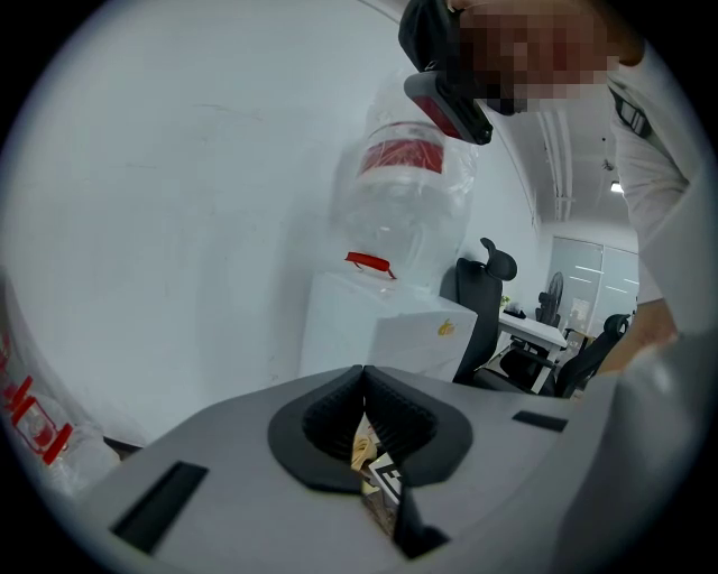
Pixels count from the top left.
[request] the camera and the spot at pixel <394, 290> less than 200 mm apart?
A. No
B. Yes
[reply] A. No
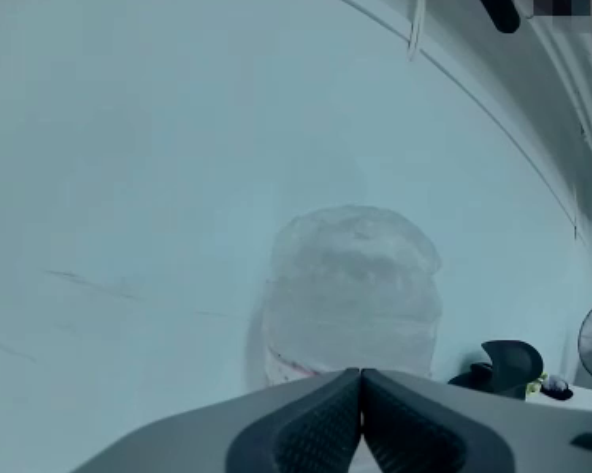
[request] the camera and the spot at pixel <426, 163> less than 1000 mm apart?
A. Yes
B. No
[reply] A. Yes
